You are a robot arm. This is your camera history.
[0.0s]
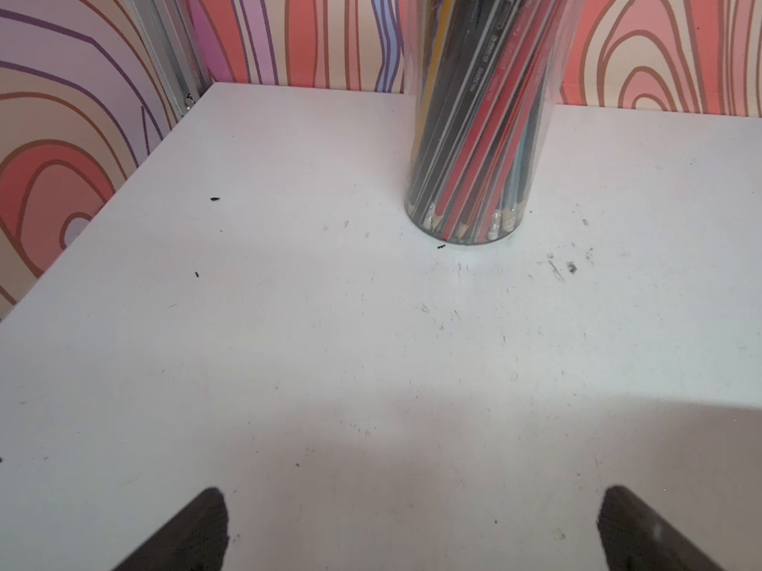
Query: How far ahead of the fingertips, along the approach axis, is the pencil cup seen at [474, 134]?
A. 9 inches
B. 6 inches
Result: B.
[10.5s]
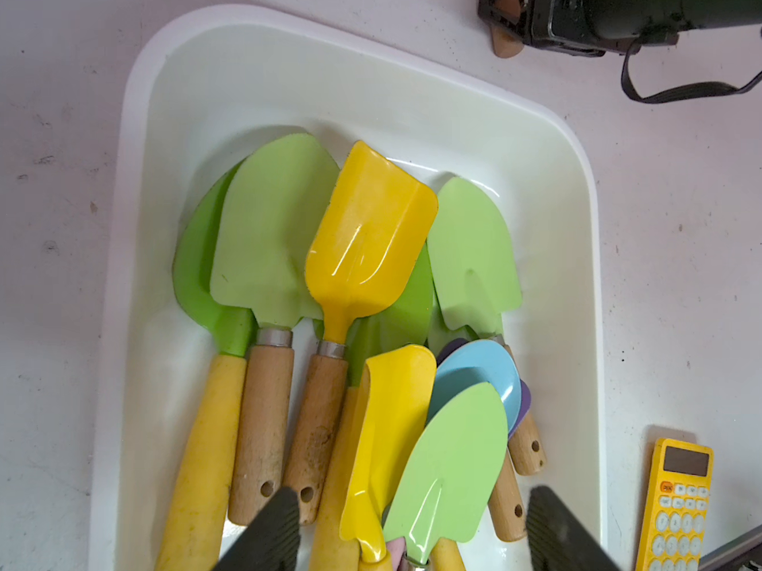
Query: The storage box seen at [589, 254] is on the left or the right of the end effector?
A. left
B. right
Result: B.
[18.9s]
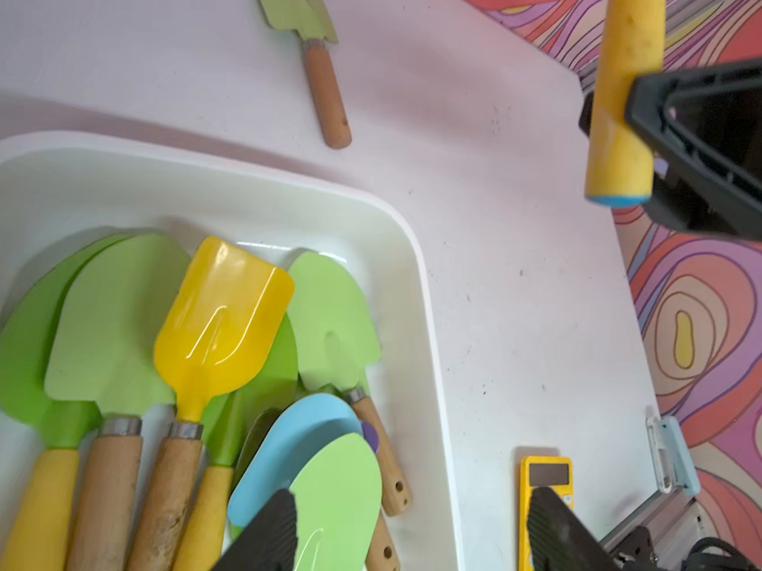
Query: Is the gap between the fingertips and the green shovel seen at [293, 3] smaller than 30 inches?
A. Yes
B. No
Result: A.
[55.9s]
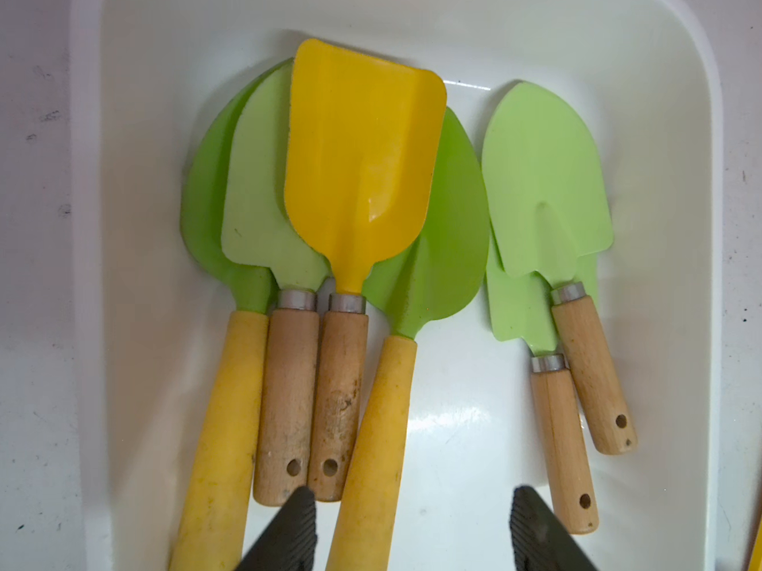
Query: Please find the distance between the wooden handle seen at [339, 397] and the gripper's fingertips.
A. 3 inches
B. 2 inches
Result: A.
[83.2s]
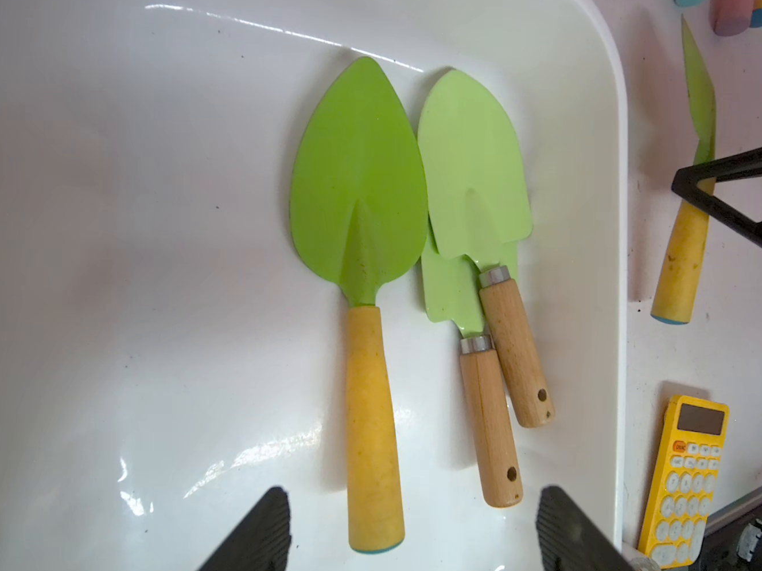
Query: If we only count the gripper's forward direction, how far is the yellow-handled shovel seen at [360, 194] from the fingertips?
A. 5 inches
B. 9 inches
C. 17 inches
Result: A.
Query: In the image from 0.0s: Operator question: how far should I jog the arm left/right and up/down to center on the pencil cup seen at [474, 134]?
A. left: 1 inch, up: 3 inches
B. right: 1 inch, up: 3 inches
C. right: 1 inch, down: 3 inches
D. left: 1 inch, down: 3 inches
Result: B.
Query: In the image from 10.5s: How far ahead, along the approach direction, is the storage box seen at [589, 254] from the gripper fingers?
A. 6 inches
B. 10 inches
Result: A.
